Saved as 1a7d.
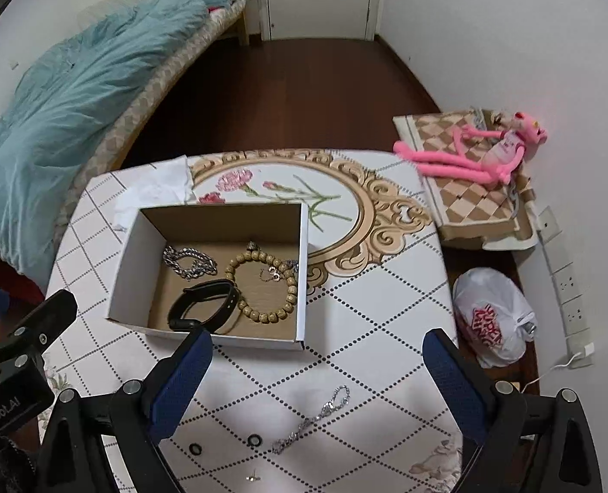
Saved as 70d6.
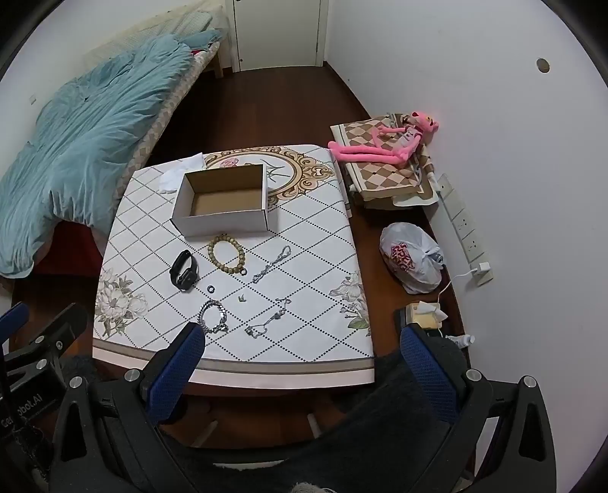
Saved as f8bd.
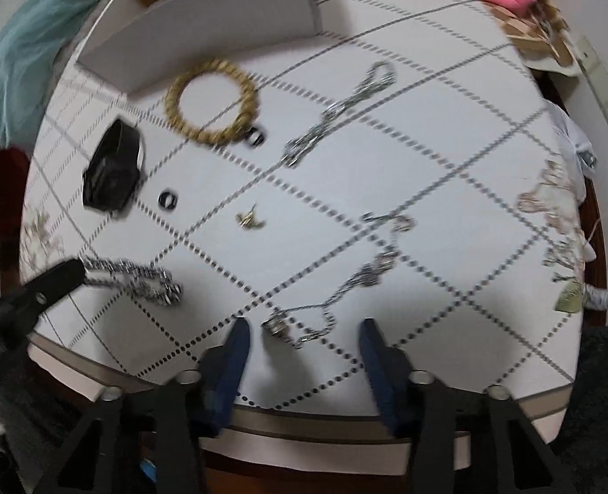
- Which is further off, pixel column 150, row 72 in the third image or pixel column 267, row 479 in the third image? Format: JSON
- {"value": "pixel column 150, row 72 in the third image"}
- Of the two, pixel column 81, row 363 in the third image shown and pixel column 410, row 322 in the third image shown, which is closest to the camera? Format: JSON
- {"value": "pixel column 410, row 322 in the third image shown"}
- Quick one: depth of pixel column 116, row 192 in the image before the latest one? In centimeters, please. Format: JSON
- {"value_cm": 49.3}
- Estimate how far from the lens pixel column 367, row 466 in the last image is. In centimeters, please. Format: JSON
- {"value_cm": 11.9}
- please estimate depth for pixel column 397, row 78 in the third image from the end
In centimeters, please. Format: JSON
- {"value_cm": 133.5}
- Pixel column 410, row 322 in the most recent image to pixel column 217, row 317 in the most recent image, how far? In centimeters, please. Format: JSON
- {"value_cm": 10.5}
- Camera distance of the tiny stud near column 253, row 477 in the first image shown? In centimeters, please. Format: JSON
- {"value_cm": 17.6}
